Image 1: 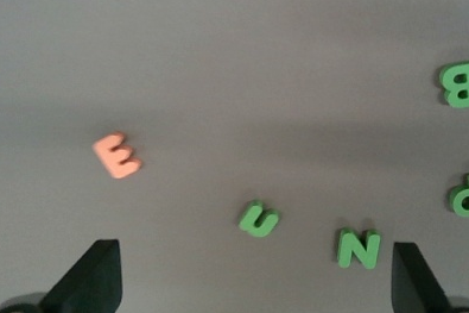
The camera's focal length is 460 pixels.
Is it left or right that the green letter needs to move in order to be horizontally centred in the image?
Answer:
Left.
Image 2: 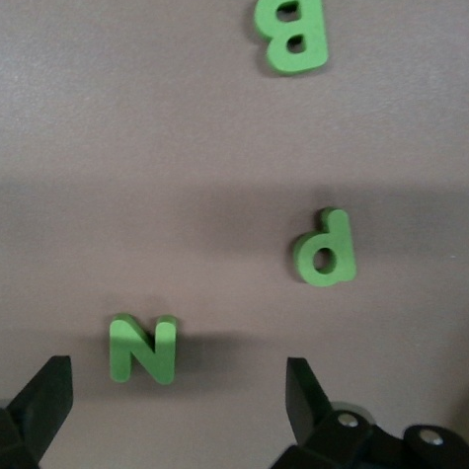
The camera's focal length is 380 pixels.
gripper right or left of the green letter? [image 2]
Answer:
Right.
